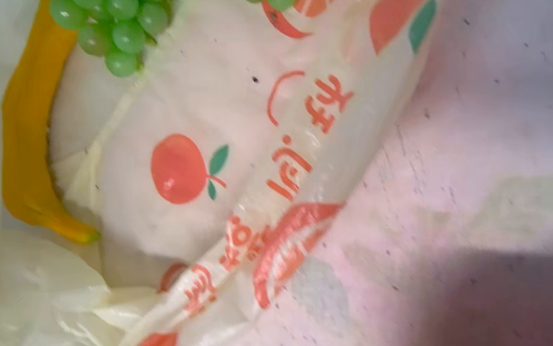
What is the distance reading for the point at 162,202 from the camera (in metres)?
0.275

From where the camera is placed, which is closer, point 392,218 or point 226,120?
point 392,218

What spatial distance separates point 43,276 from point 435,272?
8.96 inches

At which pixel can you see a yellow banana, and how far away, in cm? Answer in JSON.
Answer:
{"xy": [28, 134], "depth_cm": 30.3}

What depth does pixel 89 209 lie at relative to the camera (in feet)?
0.986

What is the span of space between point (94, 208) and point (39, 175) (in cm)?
4.6

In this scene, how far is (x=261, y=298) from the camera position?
0.569ft

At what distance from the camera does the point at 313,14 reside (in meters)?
0.230

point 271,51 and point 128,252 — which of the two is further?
point 128,252

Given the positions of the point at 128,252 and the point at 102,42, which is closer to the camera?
the point at 102,42

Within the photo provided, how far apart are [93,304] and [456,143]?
22.9 cm

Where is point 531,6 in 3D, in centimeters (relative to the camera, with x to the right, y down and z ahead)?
(13.0, -7.9, 18.5)

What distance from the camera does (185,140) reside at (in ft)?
0.877

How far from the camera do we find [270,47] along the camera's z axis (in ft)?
0.796

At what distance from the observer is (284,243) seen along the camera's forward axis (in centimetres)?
16.6

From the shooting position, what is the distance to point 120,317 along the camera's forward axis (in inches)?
9.70

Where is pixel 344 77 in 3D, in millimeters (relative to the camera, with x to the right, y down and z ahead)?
(31, -39, 169)

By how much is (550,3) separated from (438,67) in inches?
2.35
